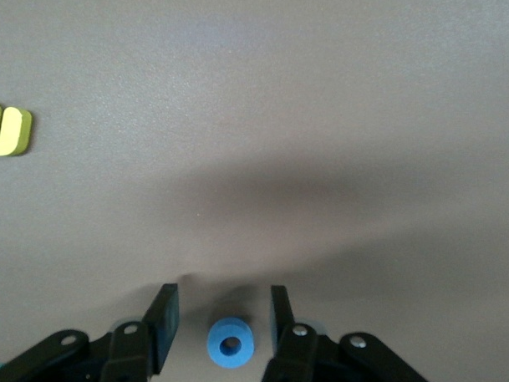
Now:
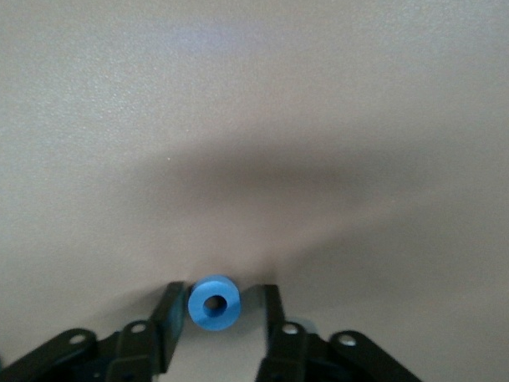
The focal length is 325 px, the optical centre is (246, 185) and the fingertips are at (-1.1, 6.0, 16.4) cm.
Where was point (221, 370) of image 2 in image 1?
out of view
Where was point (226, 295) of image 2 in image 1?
[241, 337]
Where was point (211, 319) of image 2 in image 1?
[226, 357]
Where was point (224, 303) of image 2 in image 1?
[238, 343]
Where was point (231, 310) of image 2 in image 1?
[245, 350]
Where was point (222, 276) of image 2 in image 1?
[237, 317]
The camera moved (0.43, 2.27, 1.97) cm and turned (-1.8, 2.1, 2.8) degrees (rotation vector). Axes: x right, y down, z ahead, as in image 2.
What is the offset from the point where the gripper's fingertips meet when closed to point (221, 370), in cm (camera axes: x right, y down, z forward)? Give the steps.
Match in image 1: out of view, so can't triangulate
Depth: about 16.5 cm
Right of the camera = (x - centre x) * depth / focal length = (221 - 246) * 16.5 / 325 = -1.3 cm
Down from the camera = (y - centre y) * depth / focal length = (370 - 185) * 16.5 / 325 = 9.4 cm
Offset = (right, down, depth) - fingertips = (-1.3, 9.4, 16.5) - (-1.1, 6.0, 16.4) = (-0.2, 3.4, 0.1) cm
Between the fingers? no
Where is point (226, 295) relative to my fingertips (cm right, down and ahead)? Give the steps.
Match in image 1: (241, 337)
Lens distortion: small
Corrected for the turn = (241, 337) rotated by (1.8, -2.1, -2.8) degrees = (236, 325)
Disparity in y = 325 - 295 = 30 px
Pixels from centre = 325 - 185 = 140 px
Depth = (focal length * move down - pixels from centre * move ahead) / disparity = (325 * 2.27 - 140 * 1.97) / 30 = (737.75 - 275.8) / 30 = 461.95 / 30 = 15.4 cm
Right of the camera = (x - centre x) * depth / focal length = (226 - 246) * 15.4 / 325 = -0.9 cm
Down from the camera = (y - centre y) * depth / focal length = (295 - 185) * 15.4 / 325 = 5.2 cm
Offset = (right, down, depth) - fingertips = (-0.9, 5.2, 15.4) - (-1.1, 6.0, 16.4) = (0.2, -0.8, -1.0) cm
Between the fingers? yes
